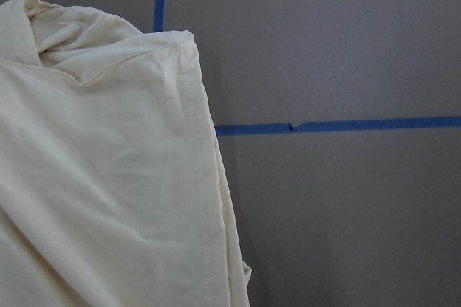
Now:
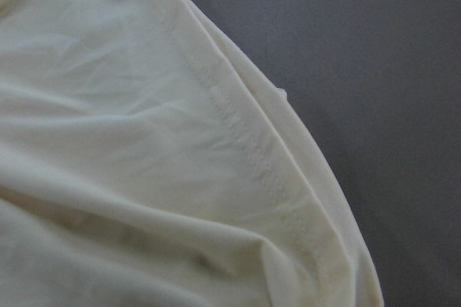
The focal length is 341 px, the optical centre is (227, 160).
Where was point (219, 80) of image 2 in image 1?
[213, 243]
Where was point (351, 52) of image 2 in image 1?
[304, 272]
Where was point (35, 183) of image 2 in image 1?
[63, 258]
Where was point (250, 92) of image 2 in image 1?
[228, 265]
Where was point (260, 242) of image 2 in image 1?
out of view
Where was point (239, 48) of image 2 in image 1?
[237, 225]
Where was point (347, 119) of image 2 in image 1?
out of view
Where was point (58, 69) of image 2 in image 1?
[111, 167]
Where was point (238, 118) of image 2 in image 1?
[212, 280]
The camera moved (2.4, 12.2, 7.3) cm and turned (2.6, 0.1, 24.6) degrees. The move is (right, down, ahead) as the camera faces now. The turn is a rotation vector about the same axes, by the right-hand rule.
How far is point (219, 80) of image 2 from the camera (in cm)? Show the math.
Match in image 1: (213, 243)
Lens distortion: small
With the camera's turn undone = (213, 243) rotated by (-2.6, -0.1, -24.6) degrees = (252, 258)
Parallax in y = 258 - 80 = 178 px
Pixels from centre = 258 - 160 = 98 px
Depth = (focal length * move down - pixels from centre * move ahead) / parallax = (341 * 12.2 - 98 * 7.3) / 178 = (4160.2 - 715.4) / 178 = 3444.8 / 178 = 19.4 cm
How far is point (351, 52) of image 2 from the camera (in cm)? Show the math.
Match in image 1: (304, 272)
Lens distortion: small
With the camera's turn undone = (304, 272) rotated by (-2.6, -0.1, -24.6) degrees = (348, 246)
Parallax in y = 246 - 52 = 194 px
Pixels from centre = 246 - 160 = 86 px
Depth = (focal length * move down - pixels from centre * move ahead) / parallax = (341 * 12.2 - 86 * 7.3) / 194 = (4160.2 - 627.8) / 194 = 3532.4 / 194 = 18.2 cm
